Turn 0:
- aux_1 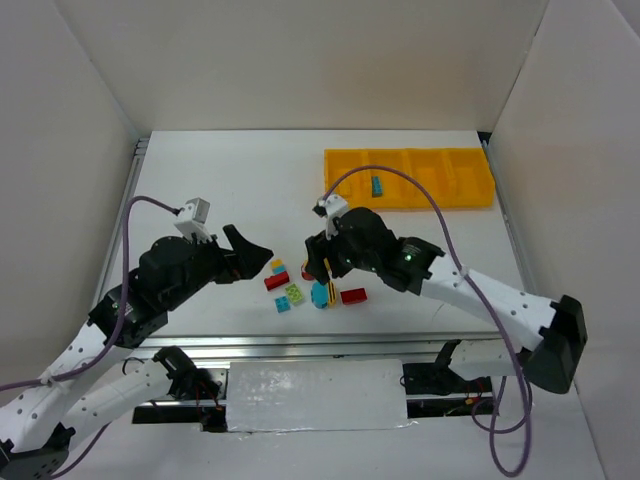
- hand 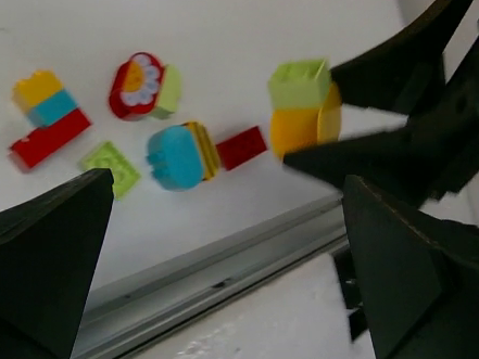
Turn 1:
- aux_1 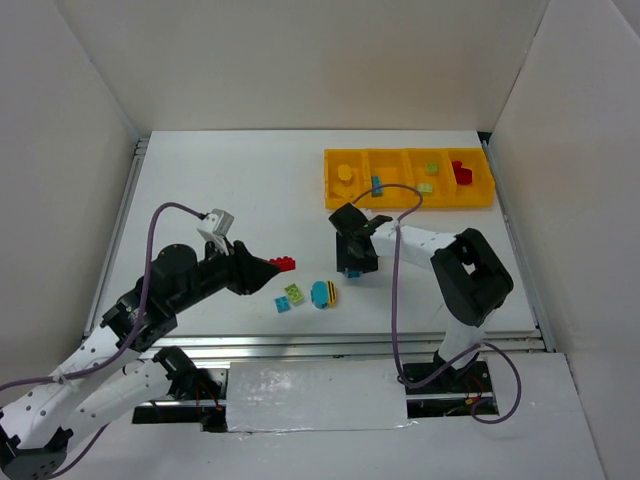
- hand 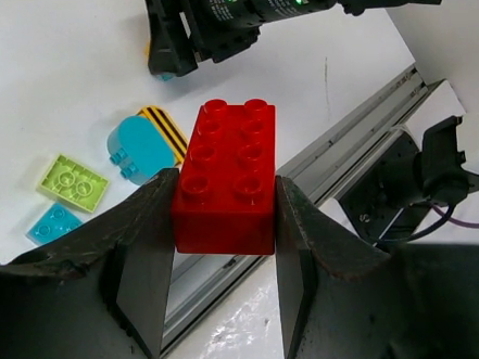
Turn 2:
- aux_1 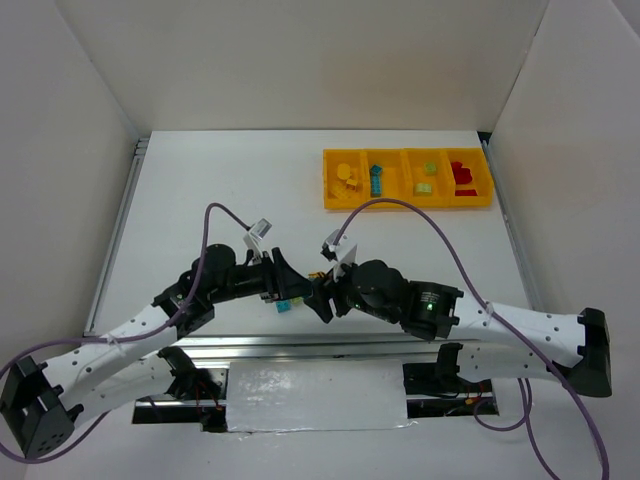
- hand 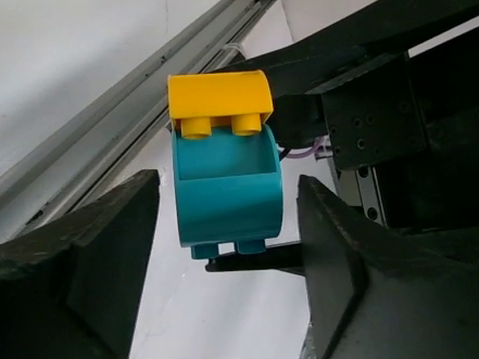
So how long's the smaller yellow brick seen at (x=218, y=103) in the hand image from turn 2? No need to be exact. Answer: The estimated length of the smaller yellow brick seen at (x=218, y=103) in the hand image from turn 2 is 3 cm.
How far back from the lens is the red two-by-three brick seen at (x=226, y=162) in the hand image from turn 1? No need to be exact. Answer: From where the picture was taken, the red two-by-three brick seen at (x=226, y=162) in the hand image from turn 1 is about 14 cm away.
